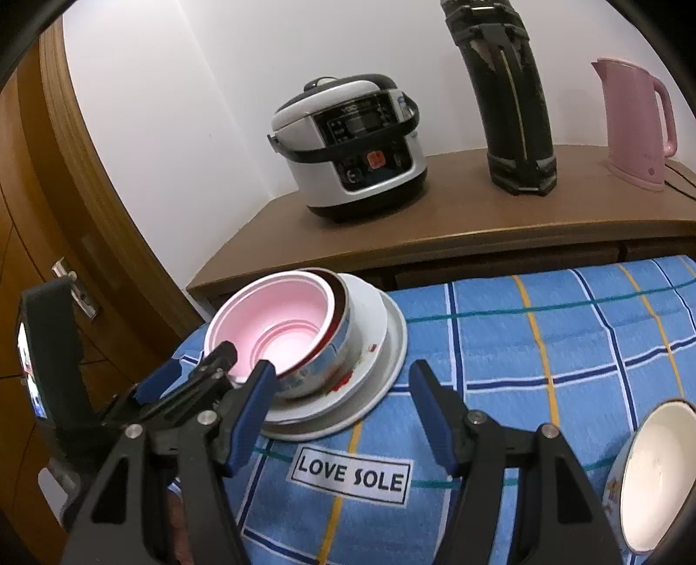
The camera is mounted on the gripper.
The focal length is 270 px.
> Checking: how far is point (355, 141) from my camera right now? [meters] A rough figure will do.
0.29m.
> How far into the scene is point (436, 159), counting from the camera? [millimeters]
520mm.
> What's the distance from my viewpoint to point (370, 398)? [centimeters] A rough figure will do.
21cm.
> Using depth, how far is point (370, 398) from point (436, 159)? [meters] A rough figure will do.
0.54m.
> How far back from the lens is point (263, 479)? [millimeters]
182mm.
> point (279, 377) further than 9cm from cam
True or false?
True.
